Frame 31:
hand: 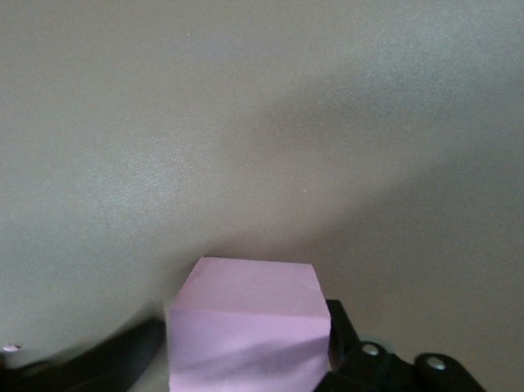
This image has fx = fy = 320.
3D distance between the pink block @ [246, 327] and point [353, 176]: 9.6 cm
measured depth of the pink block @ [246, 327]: 11.9 cm
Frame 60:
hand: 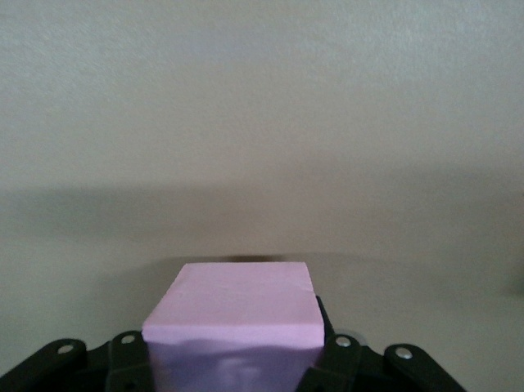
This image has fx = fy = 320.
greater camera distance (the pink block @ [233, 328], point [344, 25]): point [344, 25]
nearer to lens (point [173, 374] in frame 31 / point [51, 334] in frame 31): point [173, 374] in frame 31
